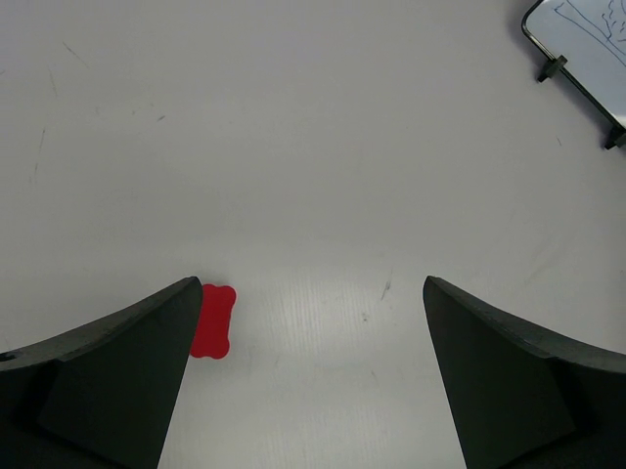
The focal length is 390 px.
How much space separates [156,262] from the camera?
1.279 ft

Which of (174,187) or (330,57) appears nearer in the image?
(174,187)

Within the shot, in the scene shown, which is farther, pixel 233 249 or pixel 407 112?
pixel 407 112

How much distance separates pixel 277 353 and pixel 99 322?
1.058 feet

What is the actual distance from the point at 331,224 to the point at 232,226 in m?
0.111

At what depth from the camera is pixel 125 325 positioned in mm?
94

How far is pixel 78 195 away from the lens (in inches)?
15.08

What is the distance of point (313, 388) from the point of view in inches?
15.97

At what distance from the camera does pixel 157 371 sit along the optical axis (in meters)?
0.110

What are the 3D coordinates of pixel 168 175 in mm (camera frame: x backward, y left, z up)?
(-408, 156, 70)

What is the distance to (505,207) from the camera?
508 millimetres

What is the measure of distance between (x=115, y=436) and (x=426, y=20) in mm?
605

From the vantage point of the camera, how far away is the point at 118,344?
0.089m

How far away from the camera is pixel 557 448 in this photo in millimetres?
71

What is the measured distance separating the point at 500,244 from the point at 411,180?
0.146m

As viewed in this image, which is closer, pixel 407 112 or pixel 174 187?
pixel 174 187

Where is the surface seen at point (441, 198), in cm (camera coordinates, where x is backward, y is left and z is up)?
(-48.6, -16.0, 5.3)

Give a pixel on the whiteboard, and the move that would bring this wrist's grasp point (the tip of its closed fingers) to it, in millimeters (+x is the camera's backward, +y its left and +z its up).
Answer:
(585, 37), offset (-381, -379, 301)
